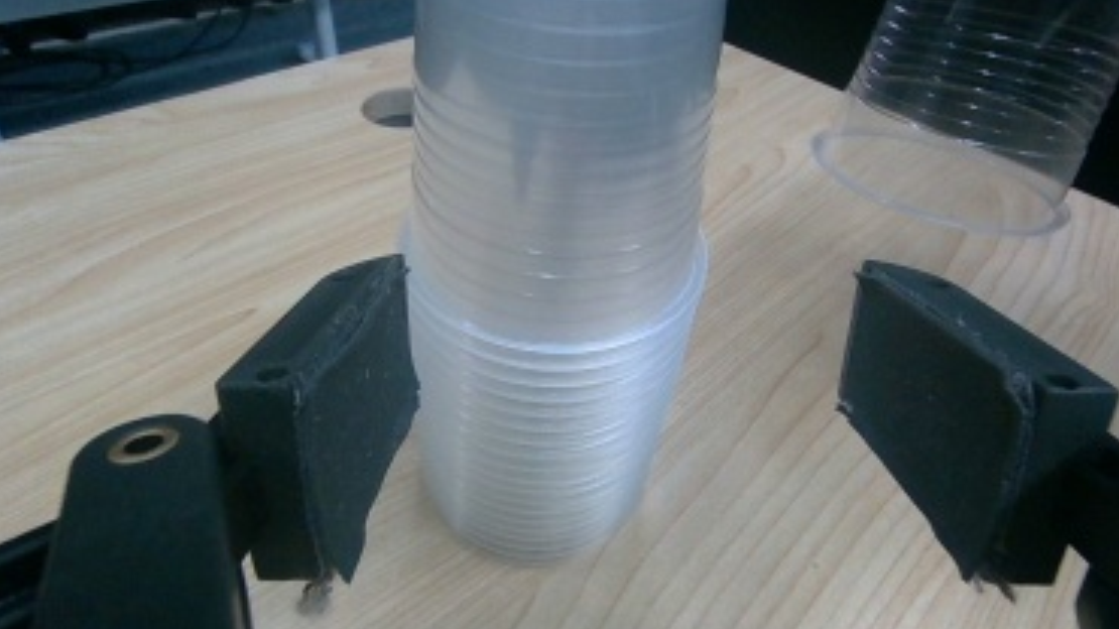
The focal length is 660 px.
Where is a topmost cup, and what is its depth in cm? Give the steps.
Location: (954, 140)
Opposite edges: (885, 13), (1106, 104)
Size in the image = √((1106 - 885)² + (104 - 13)²) = 239 px
Real size ≈ 5.6 cm
Depth = focal length · real size / size in the image = 660 · 5.6 / 239 = 15.5 cm
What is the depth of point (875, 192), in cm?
17.6
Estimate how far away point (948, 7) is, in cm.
15.5
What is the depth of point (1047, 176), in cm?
16.0
